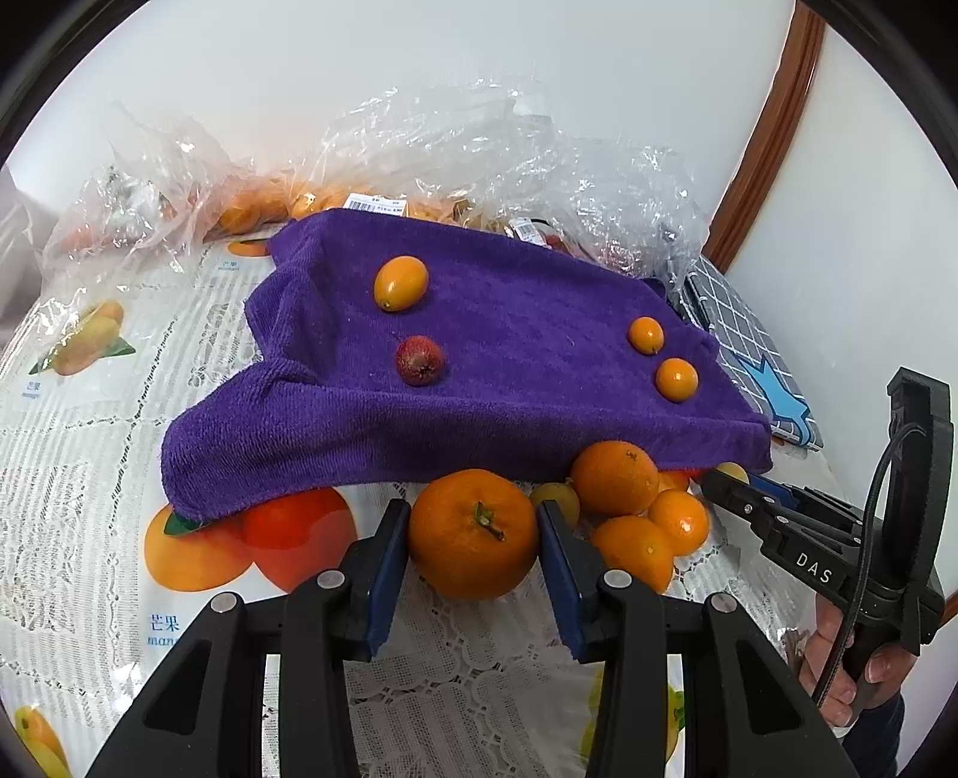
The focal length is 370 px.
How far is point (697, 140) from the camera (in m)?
0.413
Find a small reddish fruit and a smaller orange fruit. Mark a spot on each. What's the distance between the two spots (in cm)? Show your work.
Small reddish fruit: at (420, 360), depth ≈ 17.2 cm
Smaller orange fruit: at (676, 379), depth ≈ 24.9 cm
Gap across the image ≈ 17.8 cm
Depth gap = 24.9 - 17.2 = 7.7 cm
Straight-line distance = sqrt(gap across the image^2 + depth gap^2) = sqrt(17.8^2 + 7.7^2) = 19.4 cm
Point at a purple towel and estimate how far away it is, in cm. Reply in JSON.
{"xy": [543, 376], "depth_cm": 22.5}
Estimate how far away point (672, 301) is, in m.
0.401
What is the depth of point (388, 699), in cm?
8.8
